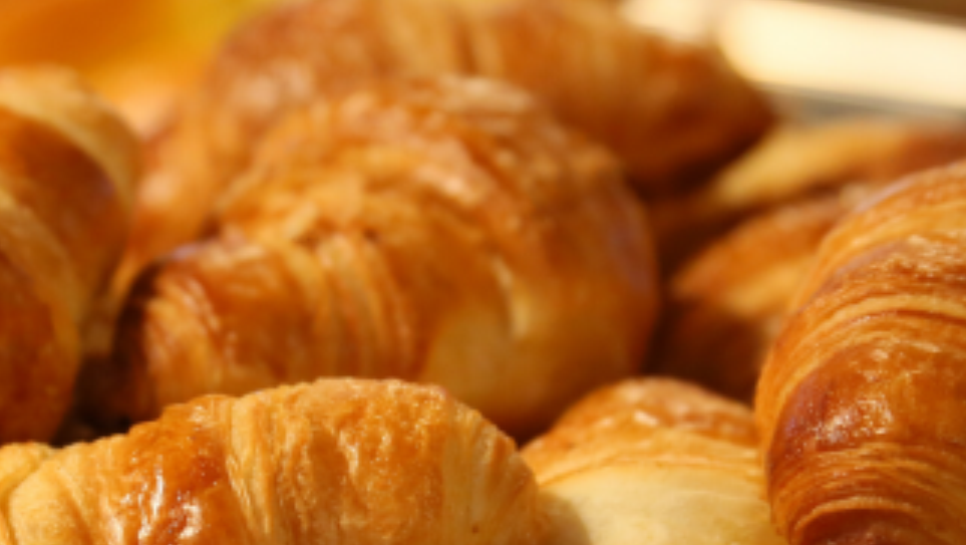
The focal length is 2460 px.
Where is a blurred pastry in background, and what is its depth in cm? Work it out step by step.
Position in the image: (449, 37)
Endpoints: (179, 109), (738, 73)
Span in the image = sqrt((738 - 179)^2 + (109 - 73)^2) = 560 px
Actual span ≈ 10.6 cm
Depth = focal length * actual span / span in the image = 2460 * 10.6 / 560 = 46.6 cm
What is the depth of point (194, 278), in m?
0.397
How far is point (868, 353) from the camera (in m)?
0.356
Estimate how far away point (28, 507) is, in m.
0.351
